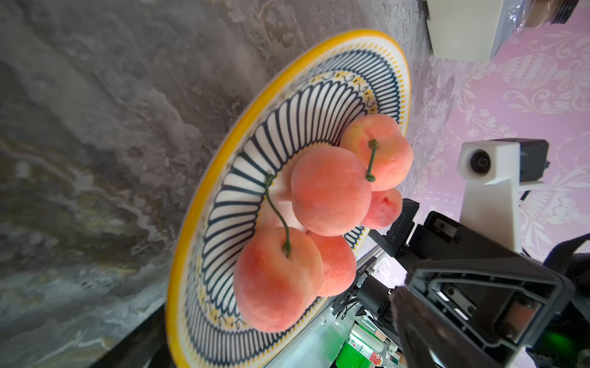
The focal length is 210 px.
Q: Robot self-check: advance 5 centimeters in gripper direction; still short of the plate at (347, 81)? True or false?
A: True
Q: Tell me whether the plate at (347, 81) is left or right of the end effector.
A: The plate at (347, 81)? right.
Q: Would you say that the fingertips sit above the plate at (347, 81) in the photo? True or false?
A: False.
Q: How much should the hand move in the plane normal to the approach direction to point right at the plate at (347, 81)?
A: Go 3.1 centimeters right and 8.2 centimeters up.
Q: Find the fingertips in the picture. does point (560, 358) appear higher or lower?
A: Point (560, 358) is lower in the picture.
